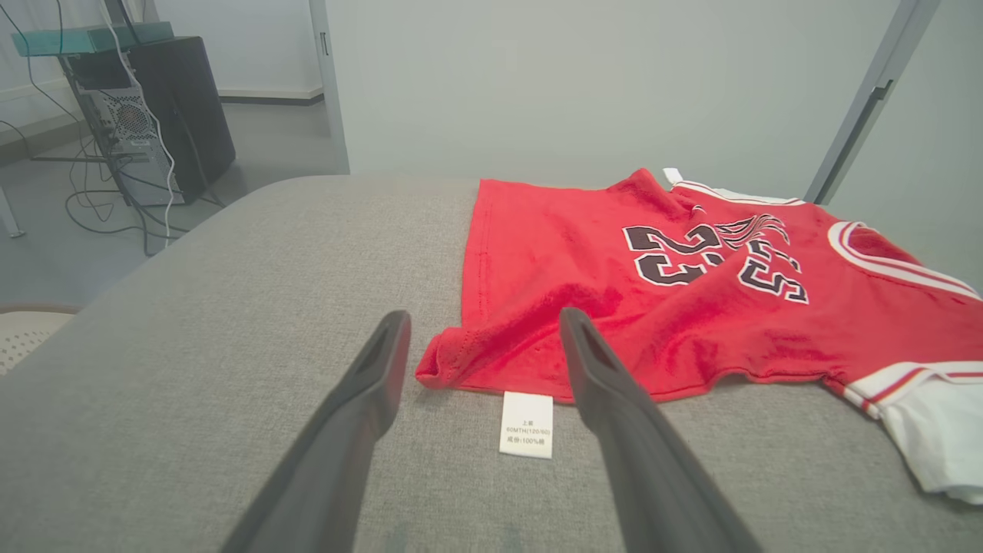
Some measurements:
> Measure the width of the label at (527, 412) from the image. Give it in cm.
2.6
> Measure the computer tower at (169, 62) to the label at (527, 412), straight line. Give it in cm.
115.1
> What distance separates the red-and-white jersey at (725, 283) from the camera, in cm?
25.1
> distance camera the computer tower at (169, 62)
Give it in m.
0.849
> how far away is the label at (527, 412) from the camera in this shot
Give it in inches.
7.7
